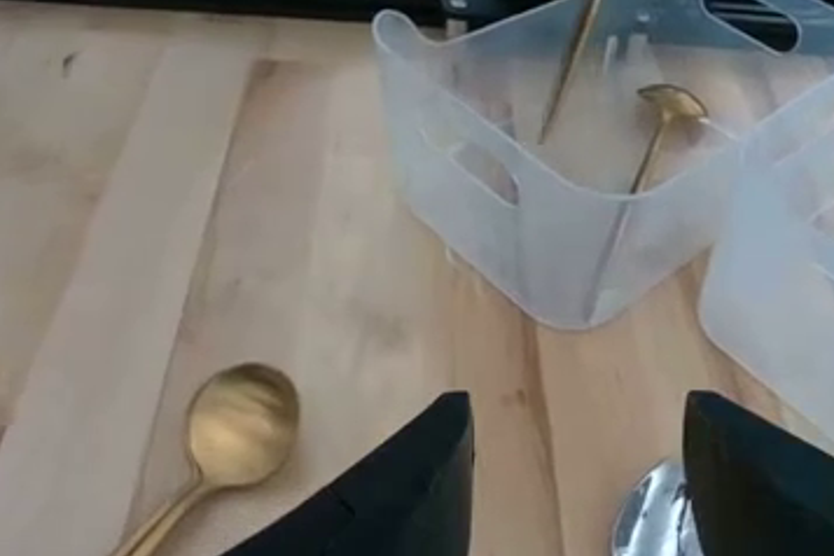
**Would the gold spoon at (580, 38) get closer to the centre if the camera's view shifted right?**
yes

**If the gold spoon at (580, 38) were perfectly sharp in this shot, would any blur on the silver spoon at (645, 543) come from it being behind the focus or in front of the focus?**
in front of the focus

